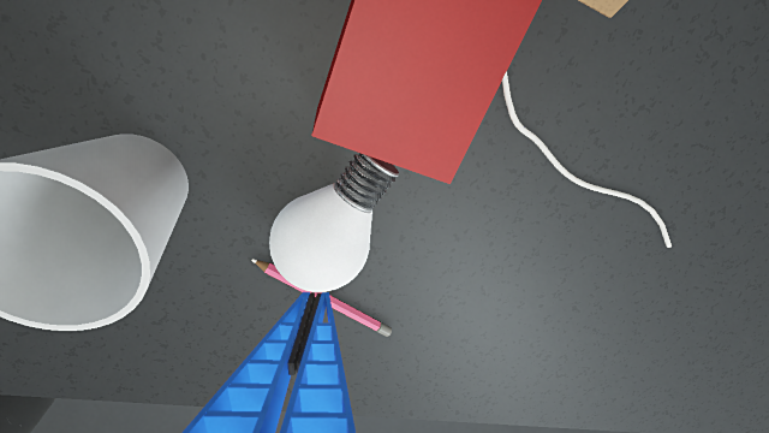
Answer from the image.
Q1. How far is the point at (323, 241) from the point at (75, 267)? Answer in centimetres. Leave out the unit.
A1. 12.0

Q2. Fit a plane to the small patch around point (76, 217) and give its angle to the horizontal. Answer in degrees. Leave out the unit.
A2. 82

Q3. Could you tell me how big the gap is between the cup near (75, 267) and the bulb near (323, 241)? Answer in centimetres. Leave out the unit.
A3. 4.7

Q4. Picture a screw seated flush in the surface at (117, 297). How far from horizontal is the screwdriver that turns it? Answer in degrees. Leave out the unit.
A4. 8

